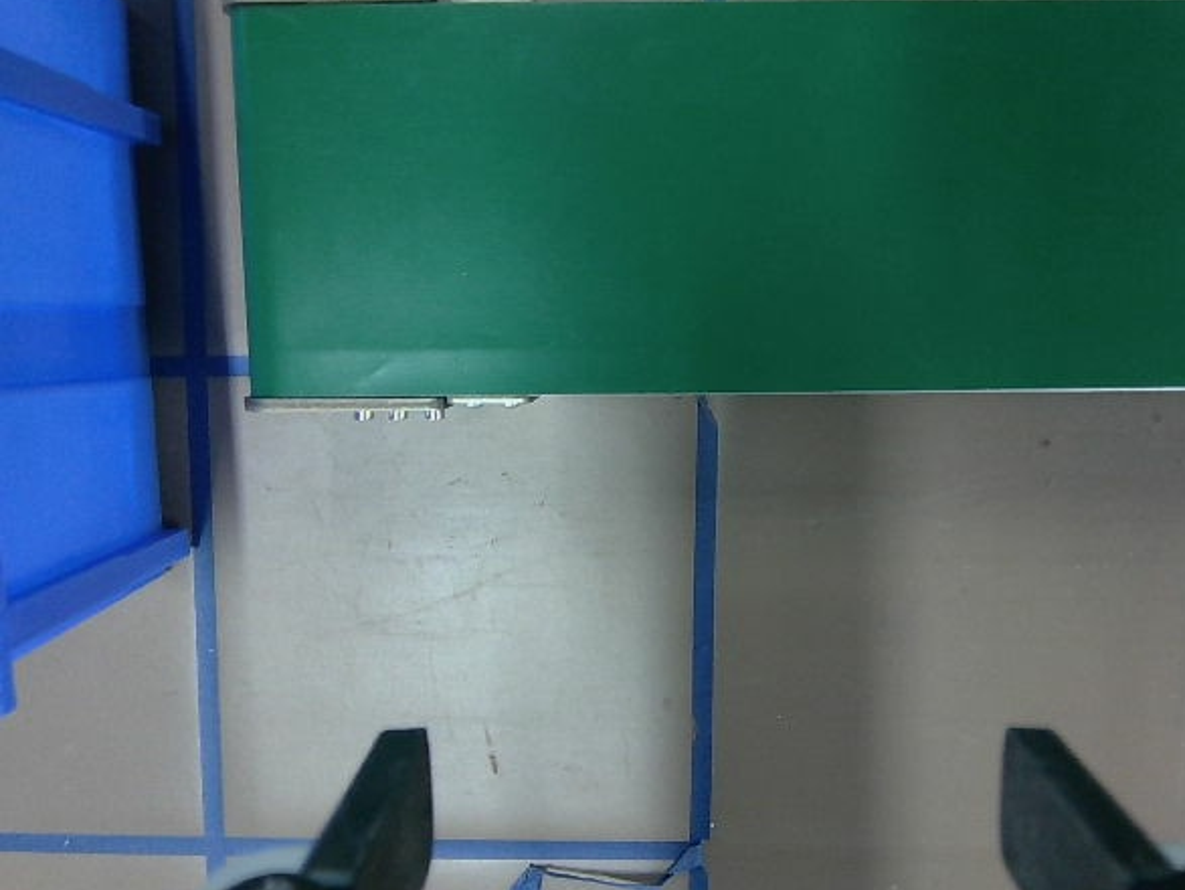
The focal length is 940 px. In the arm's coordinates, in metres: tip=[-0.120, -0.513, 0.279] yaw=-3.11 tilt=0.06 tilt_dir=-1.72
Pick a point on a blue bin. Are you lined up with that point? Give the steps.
Blue bin: pixel (83, 537)
Going straight down, the gripper lands at: (677, 497)
Error right in the picture ≈ -0.243 m
Error up in the picture ≈ 0.000 m
Picture right, in the arm's axes = (cos(yaw), sin(yaw)) = (cos(-3.11), sin(-3.11)) = (-1.000, -0.032)
Picture up, in the arm's axes = (-sin(yaw), cos(yaw)) = (0.032, -1.000)
Move = error right × picture right + error up × picture up = -0.243 × (-1.000, -0.032) + 0.000 × (0.032, -1.000) = (0.243, 0.008) m
Goal = tip + move = (-0.120, -0.513) + (0.243, 0.008) = (0.123, -0.505) m
Distance to move = √(0.243² + 0.008²) = 0.243 m
Lined up (within 0.02 m)? 0.243 ≥ 0.02, so no
